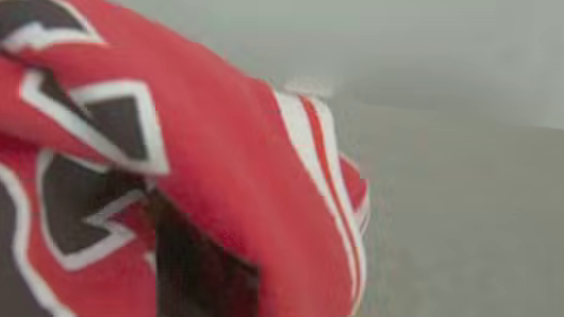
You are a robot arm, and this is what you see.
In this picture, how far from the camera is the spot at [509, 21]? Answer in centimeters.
Roughly 60.9 centimeters from the viewpoint.
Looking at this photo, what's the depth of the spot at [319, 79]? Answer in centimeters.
About 58.2 centimeters from the camera.
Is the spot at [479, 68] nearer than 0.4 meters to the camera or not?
no
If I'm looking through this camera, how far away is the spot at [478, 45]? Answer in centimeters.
Approximately 62.1 centimeters.
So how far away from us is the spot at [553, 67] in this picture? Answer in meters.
Its depth is about 0.691 meters.
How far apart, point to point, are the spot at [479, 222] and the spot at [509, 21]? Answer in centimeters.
Close to 39.8 centimeters.
